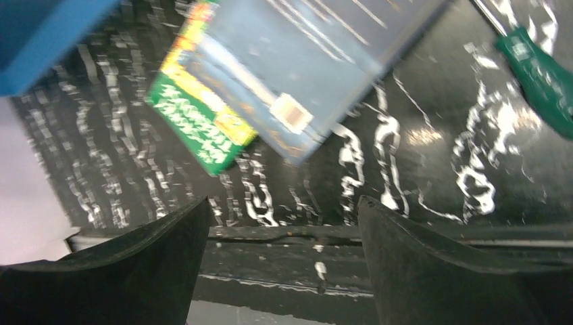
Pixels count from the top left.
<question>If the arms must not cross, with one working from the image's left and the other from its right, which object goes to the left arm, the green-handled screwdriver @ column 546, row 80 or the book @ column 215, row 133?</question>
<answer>The book.</answer>
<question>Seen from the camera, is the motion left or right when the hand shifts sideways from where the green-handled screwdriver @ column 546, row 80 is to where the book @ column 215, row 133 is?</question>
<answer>Left.</answer>
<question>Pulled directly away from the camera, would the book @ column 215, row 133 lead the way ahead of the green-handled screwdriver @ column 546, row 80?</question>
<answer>Yes.</answer>
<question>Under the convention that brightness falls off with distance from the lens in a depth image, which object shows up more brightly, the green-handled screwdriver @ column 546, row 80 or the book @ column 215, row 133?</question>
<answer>The green-handled screwdriver.</answer>
